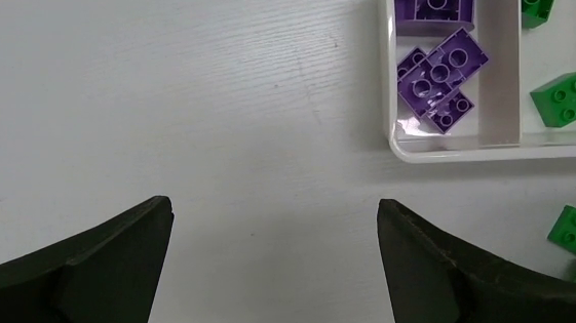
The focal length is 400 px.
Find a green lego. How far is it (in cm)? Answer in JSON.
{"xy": [565, 98], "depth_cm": 29.7}
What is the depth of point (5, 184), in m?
0.341
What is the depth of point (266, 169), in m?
0.334
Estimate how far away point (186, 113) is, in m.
0.333
